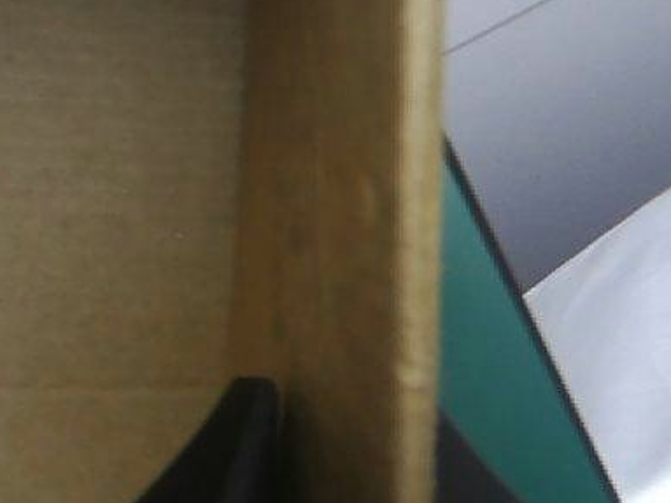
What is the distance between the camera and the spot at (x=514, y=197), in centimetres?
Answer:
66.0 centimetres.
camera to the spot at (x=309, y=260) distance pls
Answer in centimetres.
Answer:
11.1 centimetres.
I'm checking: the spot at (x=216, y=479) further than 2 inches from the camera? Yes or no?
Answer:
Yes.
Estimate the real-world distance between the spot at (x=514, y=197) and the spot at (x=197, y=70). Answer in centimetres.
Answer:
52.6 centimetres.
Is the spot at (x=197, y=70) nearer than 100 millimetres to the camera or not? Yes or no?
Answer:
No.
